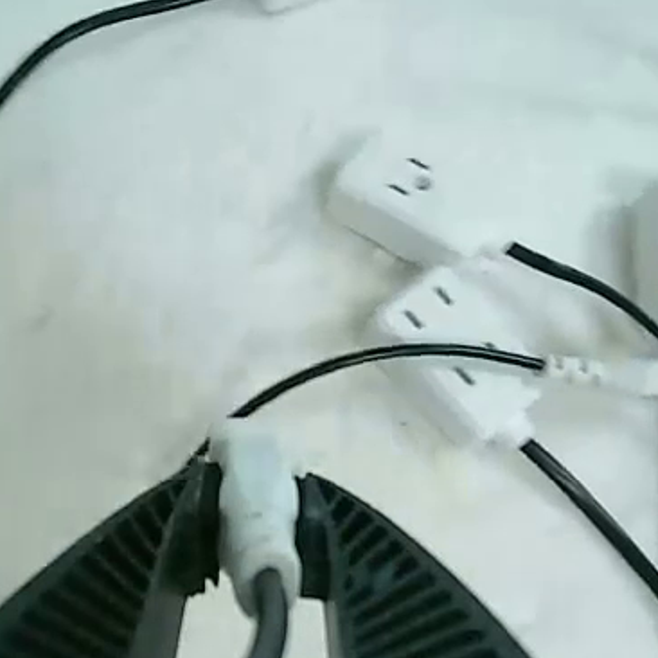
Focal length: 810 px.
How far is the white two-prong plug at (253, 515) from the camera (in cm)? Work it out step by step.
Actual size ≈ 1.3 cm
Edges: (221, 519), (300, 511)
Size in the image = √((300 − 221)² + (519 − 511)²) = 79 px
Depth = focal length × actual size ÷ size in the image = 810 × 1.3 ÷ 79 = 13.3 cm
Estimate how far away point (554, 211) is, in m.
0.279
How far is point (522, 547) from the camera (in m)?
0.236
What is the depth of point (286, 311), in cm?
25.8
